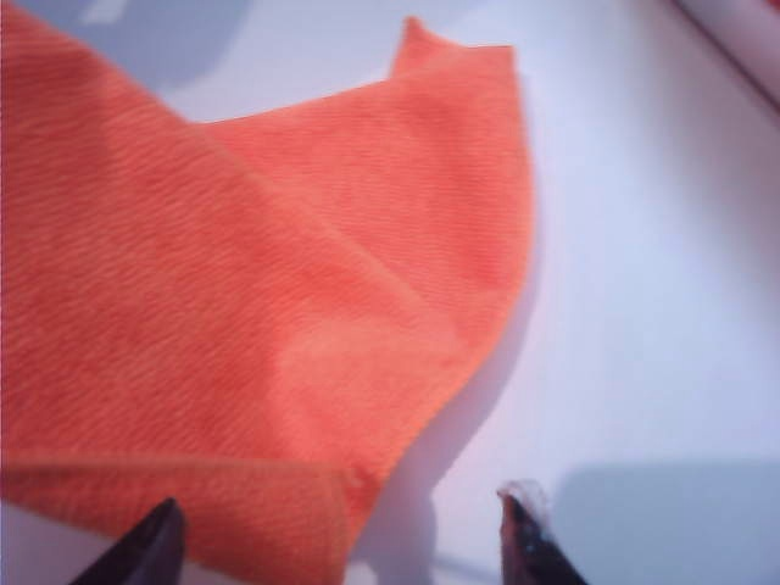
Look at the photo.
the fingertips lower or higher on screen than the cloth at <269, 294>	Lower
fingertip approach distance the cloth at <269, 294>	7.8 centimeters
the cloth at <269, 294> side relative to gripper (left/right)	Left
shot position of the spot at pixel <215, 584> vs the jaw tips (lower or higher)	Lower
